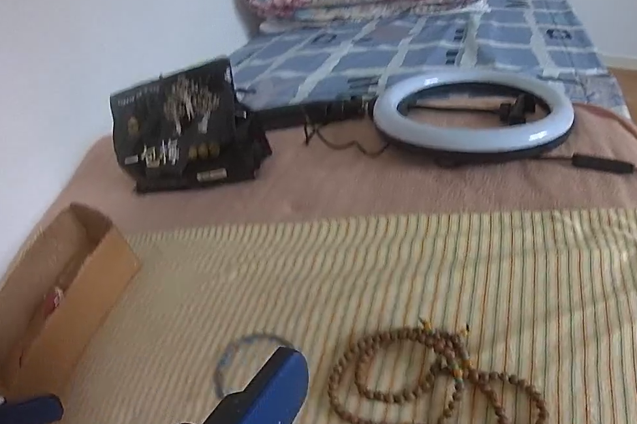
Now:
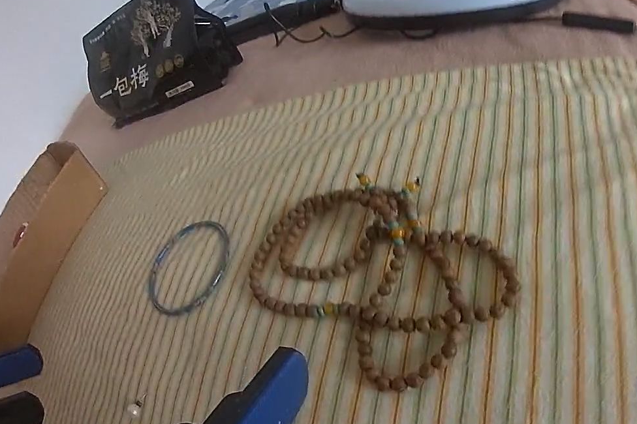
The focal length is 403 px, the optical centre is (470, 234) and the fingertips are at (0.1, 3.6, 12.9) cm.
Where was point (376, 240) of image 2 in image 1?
[437, 374]
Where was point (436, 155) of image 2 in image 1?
[478, 302]
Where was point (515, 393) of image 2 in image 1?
out of view
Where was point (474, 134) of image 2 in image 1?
[508, 283]
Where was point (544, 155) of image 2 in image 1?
[563, 306]
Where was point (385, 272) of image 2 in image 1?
[448, 401]
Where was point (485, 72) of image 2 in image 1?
[511, 218]
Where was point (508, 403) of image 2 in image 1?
out of view
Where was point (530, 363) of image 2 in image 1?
out of view
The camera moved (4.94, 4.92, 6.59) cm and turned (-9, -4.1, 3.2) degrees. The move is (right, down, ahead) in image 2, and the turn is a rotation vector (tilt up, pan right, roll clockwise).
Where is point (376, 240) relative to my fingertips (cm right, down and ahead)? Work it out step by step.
In image 1: (437, 374)
Lens distortion: small
With the camera's turn undone = (437, 374) rotated by (9, 4.1, -3.2) degrees = (473, 307)
Shift in x = 473 − 376 = 97 px
Pixels from centre = 473 − 470 = 3 px
Depth = (focal length × move right − pixels from centre × move ahead) / shift = (403 × 4.94 − 3 × 6.59) / 97 = (1990.82 − 19.77) / 97 = 1971.05 / 97 = 20.3 cm
Right of the camera = (x − centre x) × depth / focal length = (376 − 470) × 20.3 / 403 = -4.7 cm
Down from the camera = (y − centre y) × depth / focal length = (240 − 234) × 20.3 / 403 = 0.3 cm
Offset = (right, down, depth) − fingertips = (-4.7, 0.3, 20.3) − (0.1, 3.6, 12.9) = (-4.8, -3.3, 7.4) cm
Is that point where the fingertips would close? no
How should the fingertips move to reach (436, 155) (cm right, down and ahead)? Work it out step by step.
In image 1: (478, 302)
Lens distortion: small
With the camera's turn undone = (478, 302) rotated by (9, 4.1, -3.2) degrees = (509, 237)
Shift in y = 237 − 155 = 82 px
Pixels from centre = 237 − 234 = 3 px
Depth = (focal length × move down − pixels from centre × move ahead) / shift = (403 × 4.92 − 3 × 6.59) / 82 = (1982.76 − 19.77) / 82 = 1962.99 / 82 = 23.9 cm
Right of the camera = (x − centre x) × depth / focal length = (436 − 470) × 23.9 / 403 = -2.0 cm
Down from the camera = (y − centre y) × depth / focal length = (155 − 234) × 23.9 / 403 = -4.7 cm
Offset = (right, down, depth) − fingertips = (-2.0, -4.7, 23.9) − (0.1, 3.6, 12.9) = (-2.1, -8.3, 11.0) cm
Is that point where the fingertips would close? no
